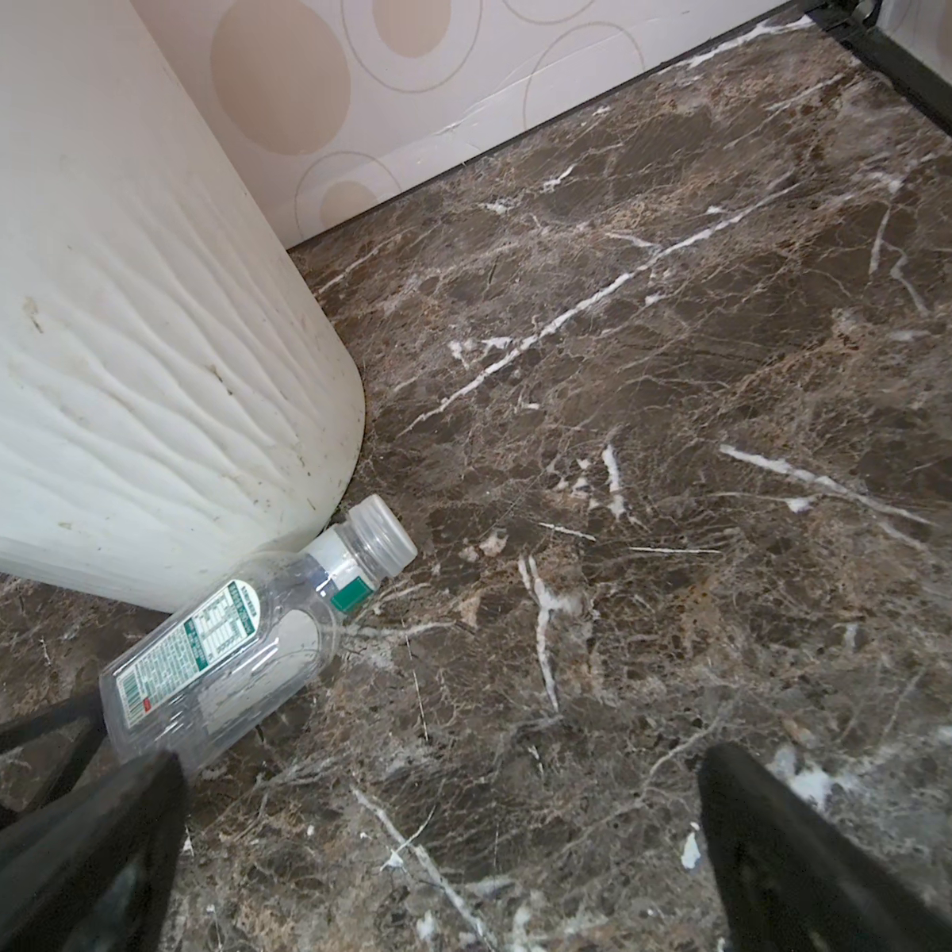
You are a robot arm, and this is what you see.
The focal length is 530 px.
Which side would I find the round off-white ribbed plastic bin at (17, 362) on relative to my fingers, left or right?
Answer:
left
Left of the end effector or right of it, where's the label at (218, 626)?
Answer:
left
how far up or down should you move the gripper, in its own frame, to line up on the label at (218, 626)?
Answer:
8.9 cm down
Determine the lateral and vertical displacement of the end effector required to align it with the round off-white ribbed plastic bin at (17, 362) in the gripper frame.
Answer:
13.5 cm to the left, then 4.0 cm up
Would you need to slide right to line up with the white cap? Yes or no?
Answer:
no
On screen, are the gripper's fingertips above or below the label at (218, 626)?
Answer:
below
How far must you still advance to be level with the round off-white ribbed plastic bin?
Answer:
10.8 cm
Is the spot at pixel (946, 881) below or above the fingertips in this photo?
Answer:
below
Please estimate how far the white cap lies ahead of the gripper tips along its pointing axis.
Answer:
17.6 cm
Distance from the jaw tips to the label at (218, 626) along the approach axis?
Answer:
13.6 cm
